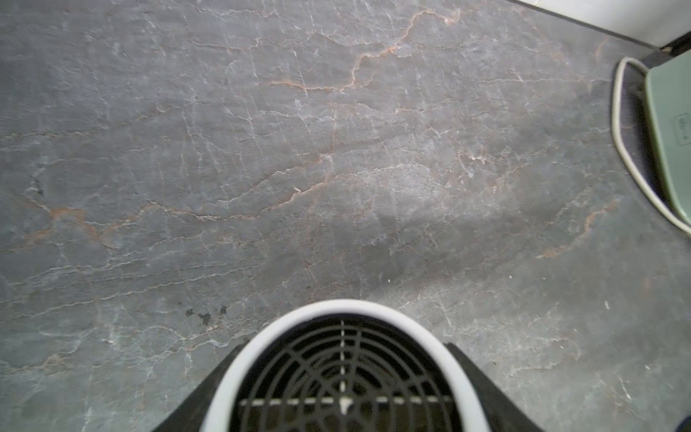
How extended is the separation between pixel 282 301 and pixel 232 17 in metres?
0.232

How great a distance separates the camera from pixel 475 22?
11.97 inches

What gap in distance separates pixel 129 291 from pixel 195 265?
0.040 m

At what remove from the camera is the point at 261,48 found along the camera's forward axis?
214 millimetres

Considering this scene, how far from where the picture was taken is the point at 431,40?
0.276 m

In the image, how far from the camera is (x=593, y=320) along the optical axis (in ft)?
0.887

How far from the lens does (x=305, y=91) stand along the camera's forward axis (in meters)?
0.219

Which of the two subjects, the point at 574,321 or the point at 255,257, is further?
the point at 574,321

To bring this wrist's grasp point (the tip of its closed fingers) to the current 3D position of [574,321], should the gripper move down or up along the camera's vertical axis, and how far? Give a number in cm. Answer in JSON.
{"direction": "down", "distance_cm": 5.4}

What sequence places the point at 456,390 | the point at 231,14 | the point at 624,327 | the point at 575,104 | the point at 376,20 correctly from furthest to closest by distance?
the point at 575,104, the point at 624,327, the point at 376,20, the point at 231,14, the point at 456,390

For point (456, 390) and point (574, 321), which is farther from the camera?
point (574, 321)

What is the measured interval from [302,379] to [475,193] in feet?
0.818

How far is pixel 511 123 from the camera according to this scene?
29.0 cm

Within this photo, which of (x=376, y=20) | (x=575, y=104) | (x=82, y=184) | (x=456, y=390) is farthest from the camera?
(x=575, y=104)

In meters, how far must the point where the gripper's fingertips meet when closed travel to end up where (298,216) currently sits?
0.120

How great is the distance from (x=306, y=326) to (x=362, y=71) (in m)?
0.236

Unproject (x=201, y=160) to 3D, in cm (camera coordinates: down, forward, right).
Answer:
(-4.2, 18.4, -10.8)

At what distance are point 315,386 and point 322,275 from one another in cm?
12.4

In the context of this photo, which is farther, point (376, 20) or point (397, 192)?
point (376, 20)

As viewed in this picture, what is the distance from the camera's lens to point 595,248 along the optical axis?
292 millimetres

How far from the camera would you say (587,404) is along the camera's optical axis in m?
0.247

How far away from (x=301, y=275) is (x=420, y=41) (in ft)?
0.886

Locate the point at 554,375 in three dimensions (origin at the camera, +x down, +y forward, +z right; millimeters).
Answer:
(147, 241, 213)

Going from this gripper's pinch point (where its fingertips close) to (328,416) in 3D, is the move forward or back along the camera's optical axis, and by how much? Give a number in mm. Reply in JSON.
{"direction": "back", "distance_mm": 35}

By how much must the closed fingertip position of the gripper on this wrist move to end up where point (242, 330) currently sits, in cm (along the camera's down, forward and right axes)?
(2.4, 7.6, -7.2)

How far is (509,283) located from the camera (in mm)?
246

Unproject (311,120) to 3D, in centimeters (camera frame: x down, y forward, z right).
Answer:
(-8.2, 21.6, -2.8)
